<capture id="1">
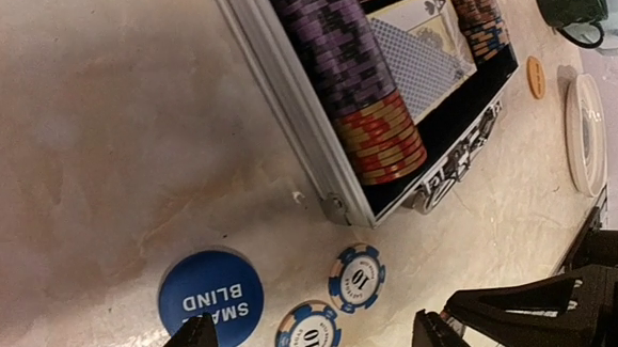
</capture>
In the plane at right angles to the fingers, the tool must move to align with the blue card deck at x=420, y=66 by 6.2 centimetres to the right and 3.8 centimetres up.
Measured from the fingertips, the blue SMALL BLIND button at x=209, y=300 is 7.3 centimetres away.
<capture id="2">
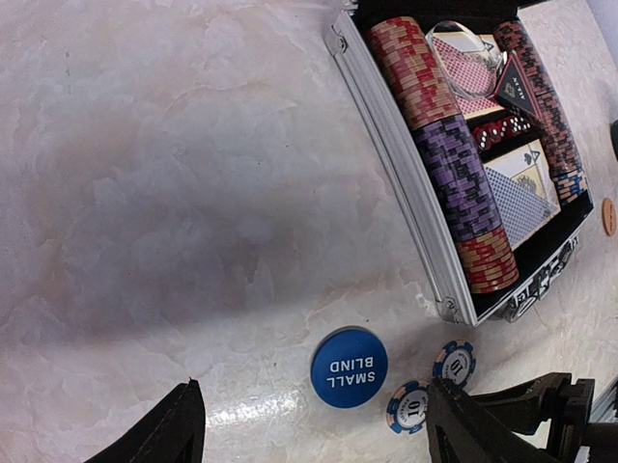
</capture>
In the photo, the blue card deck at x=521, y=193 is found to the right of the gripper.
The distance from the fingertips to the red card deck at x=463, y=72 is 21.8 centimetres.
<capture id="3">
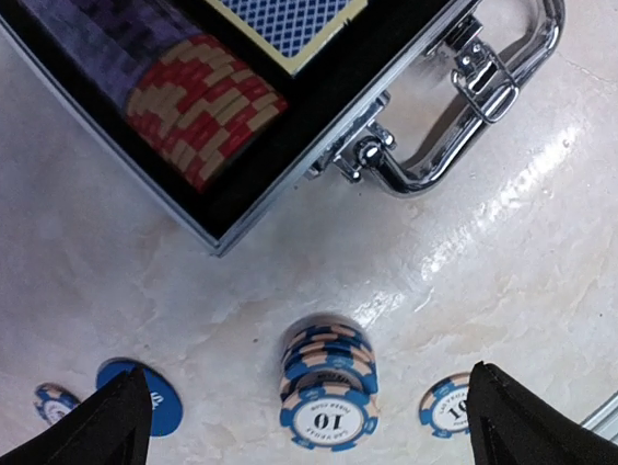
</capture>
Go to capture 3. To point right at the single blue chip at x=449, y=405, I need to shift 6.9 centimetres to the right and 6.9 centimetres down.
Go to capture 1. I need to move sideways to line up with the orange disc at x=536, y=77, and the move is 25.5 centimetres to the right.
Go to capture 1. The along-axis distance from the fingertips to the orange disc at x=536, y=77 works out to 29.8 centimetres.
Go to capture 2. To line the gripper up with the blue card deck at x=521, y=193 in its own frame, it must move 1.8 centimetres up.
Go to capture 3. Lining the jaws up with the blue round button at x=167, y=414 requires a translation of 6.9 centimetres to the left and 8.2 centimetres down.
